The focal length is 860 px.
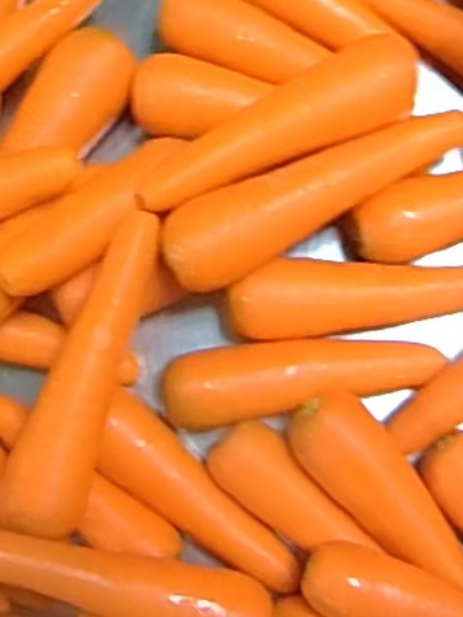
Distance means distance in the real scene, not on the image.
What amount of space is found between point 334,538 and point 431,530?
5.8cm

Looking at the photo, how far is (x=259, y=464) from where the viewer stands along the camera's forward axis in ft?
1.611

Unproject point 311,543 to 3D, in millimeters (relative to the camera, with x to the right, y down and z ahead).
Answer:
(46, 135, 482)

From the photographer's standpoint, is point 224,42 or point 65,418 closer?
point 65,418

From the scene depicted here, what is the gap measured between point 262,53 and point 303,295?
15.1 cm

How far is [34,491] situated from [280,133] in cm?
23.5

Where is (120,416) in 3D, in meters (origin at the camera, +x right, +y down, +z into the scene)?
(-0.065, 0.063, 0.499)

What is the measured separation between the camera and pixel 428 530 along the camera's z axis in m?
0.485

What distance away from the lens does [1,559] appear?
0.431m

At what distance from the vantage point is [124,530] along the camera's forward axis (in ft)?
1.631

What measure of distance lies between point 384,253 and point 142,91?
17.0 centimetres

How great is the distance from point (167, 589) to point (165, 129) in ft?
0.869

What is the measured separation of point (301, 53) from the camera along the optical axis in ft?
1.733

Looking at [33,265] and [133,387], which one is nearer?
[33,265]

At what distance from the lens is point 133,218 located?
48.2 centimetres

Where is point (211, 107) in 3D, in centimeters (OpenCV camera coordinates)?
(-1.1, -11.6, 51.4)

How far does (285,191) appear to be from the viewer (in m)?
0.476

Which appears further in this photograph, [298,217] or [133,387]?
[133,387]

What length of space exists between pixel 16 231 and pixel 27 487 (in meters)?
0.141

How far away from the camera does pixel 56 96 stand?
52.2cm

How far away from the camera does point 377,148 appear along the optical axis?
0.494m
